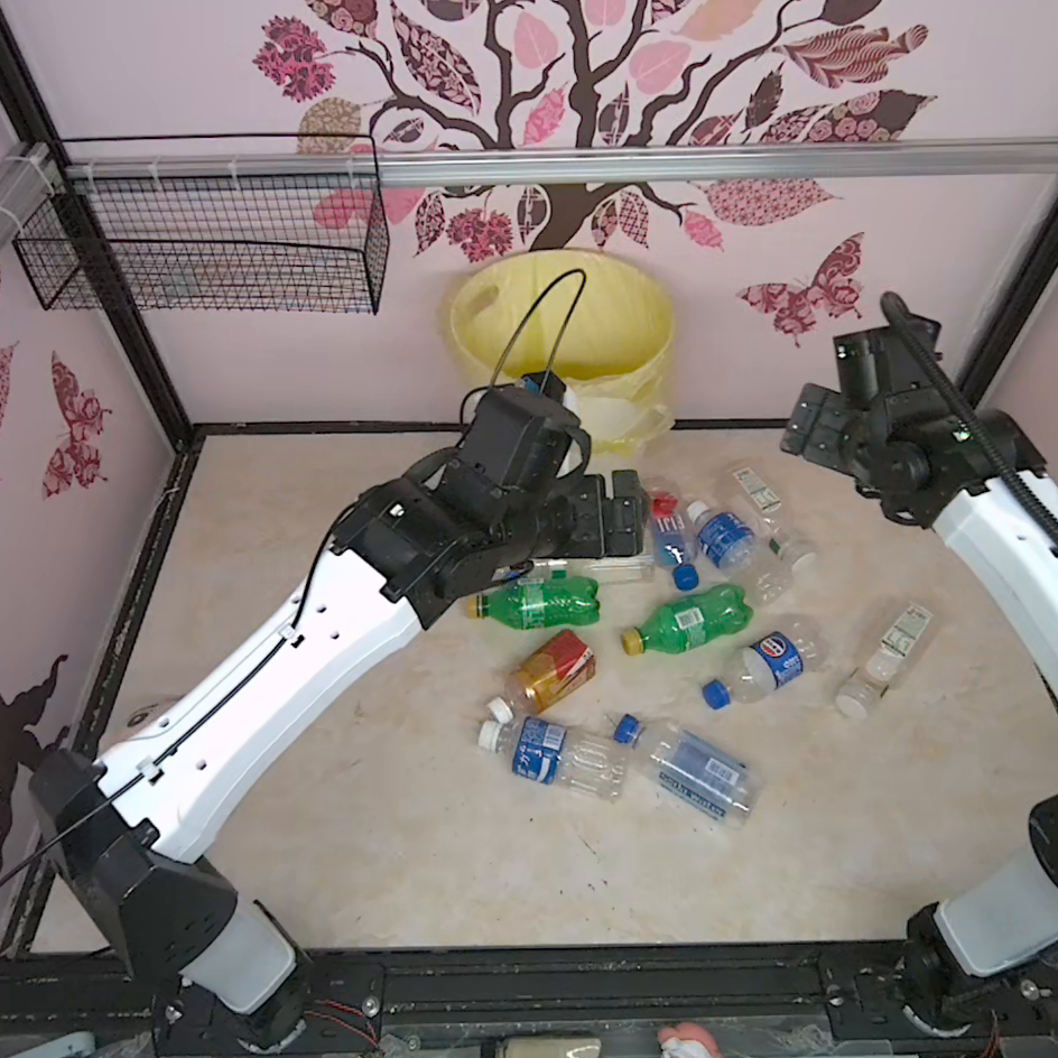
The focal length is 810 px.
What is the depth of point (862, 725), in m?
0.93
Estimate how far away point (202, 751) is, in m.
0.42
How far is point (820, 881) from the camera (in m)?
0.83
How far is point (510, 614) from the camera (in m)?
0.98
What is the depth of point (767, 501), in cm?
107.2
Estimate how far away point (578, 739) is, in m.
0.89
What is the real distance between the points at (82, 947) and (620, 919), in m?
0.53
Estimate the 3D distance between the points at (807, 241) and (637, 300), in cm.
25.1
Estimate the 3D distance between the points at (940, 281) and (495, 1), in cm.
70.1
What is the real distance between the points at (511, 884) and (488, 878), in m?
0.03
